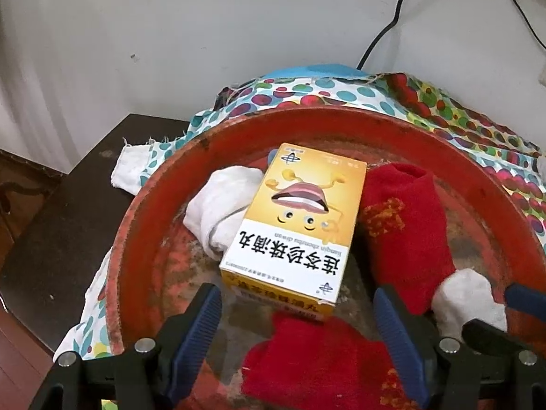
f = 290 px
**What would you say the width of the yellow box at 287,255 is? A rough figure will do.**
50 mm

